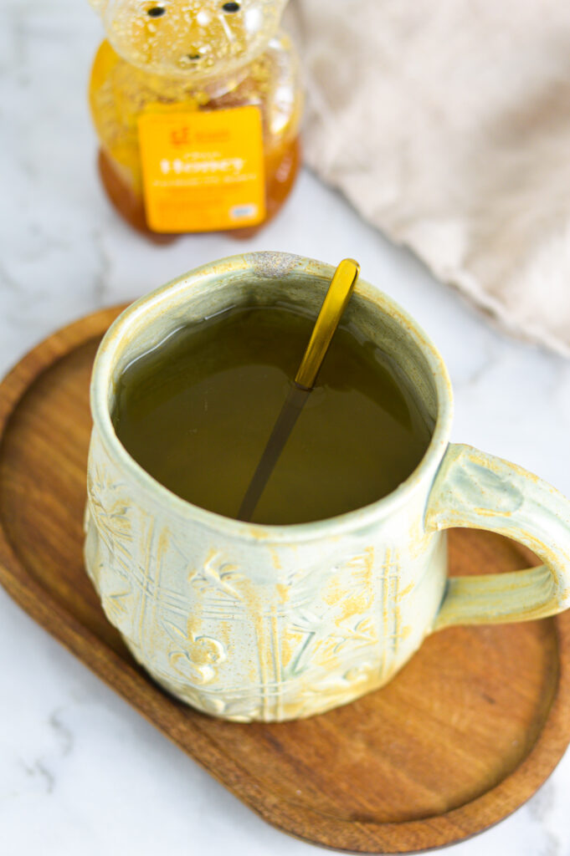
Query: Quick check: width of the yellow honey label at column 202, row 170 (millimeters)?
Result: 42 mm
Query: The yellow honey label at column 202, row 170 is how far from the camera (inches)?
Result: 20.4 in
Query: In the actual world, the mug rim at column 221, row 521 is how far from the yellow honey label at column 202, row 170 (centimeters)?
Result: 21.0 cm
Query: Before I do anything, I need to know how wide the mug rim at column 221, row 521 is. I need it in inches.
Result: 3.5 in
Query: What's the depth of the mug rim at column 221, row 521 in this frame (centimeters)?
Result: 34.1 cm
